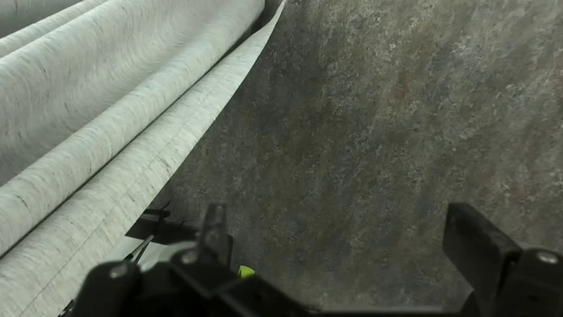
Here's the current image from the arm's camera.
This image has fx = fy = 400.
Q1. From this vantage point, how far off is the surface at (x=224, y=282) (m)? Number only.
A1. 0.10

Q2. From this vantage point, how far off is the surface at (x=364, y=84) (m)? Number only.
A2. 1.50

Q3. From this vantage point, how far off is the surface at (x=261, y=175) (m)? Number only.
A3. 1.78

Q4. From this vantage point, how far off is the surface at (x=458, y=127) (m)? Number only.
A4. 1.47

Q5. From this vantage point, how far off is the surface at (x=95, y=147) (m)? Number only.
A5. 0.49

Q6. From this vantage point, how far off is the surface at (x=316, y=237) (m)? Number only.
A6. 1.83

